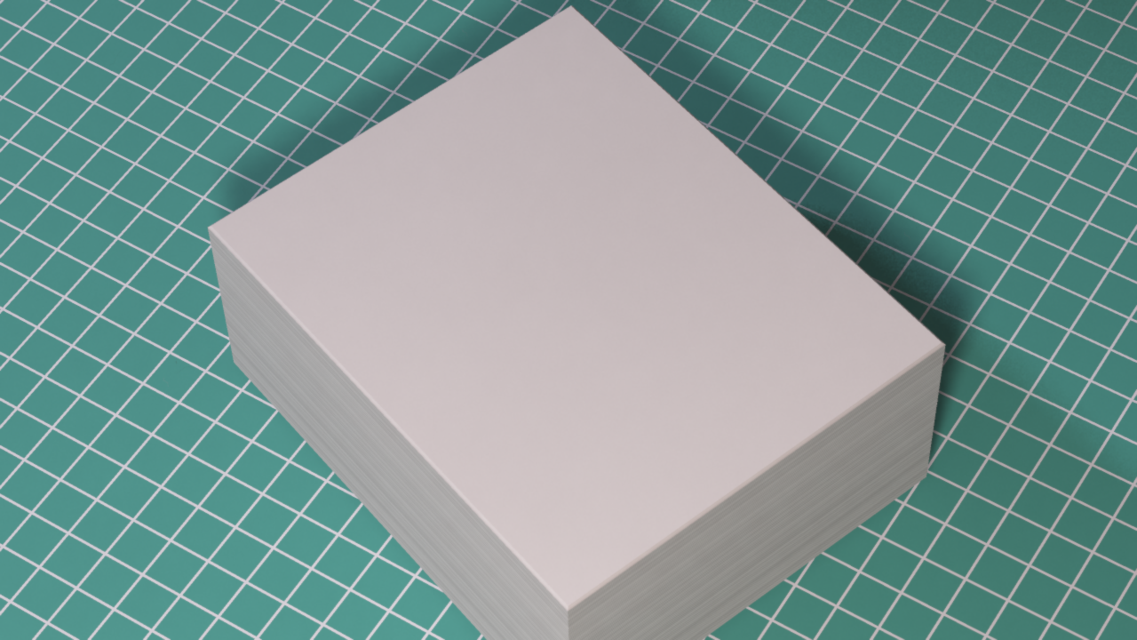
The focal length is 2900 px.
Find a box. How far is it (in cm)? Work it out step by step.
Position in the image: (576, 348)
Opposite edges: (379, 122), (791, 574)
Size in the image = √((791 − 379)² + (574 − 122)²) = 612 px
True size ≈ 17.6 cm
Depth = focal length × true size / size in the image = 2900 × 17.6 / 612 = 83.4 cm
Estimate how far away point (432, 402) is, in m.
0.782
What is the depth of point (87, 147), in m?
0.925
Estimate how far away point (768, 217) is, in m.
0.817
